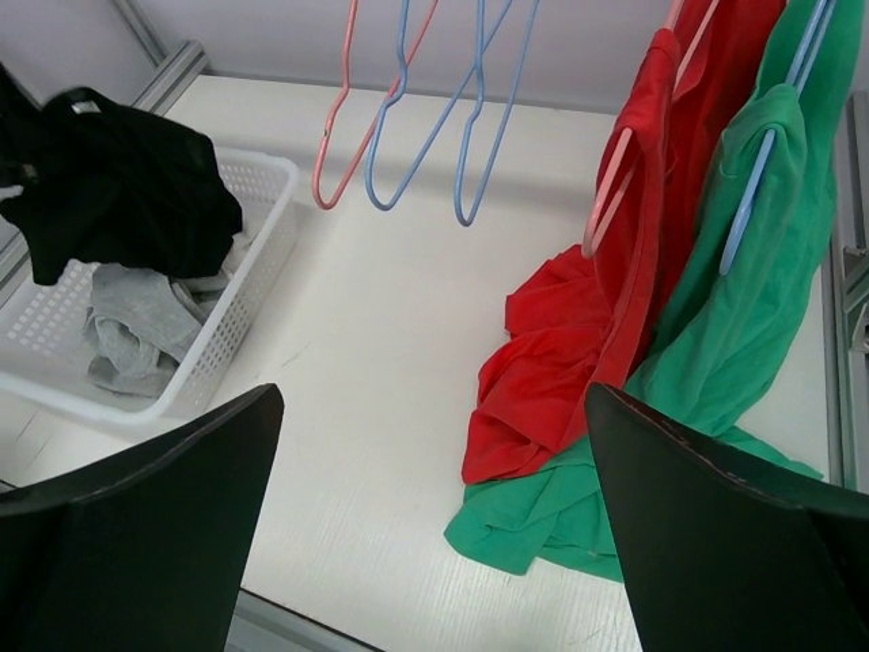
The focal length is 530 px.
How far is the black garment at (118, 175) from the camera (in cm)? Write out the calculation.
Real size ≈ 17.4 cm
Edges: (18, 175), (219, 175)
Apparent size = 219 - 18 = 201 px
Depth = focal length · real size / apparent size = 530 · 17.4 / 201 = 45.9 cm
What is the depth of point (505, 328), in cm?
58.6
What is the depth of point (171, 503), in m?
0.090
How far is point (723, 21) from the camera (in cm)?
38.7
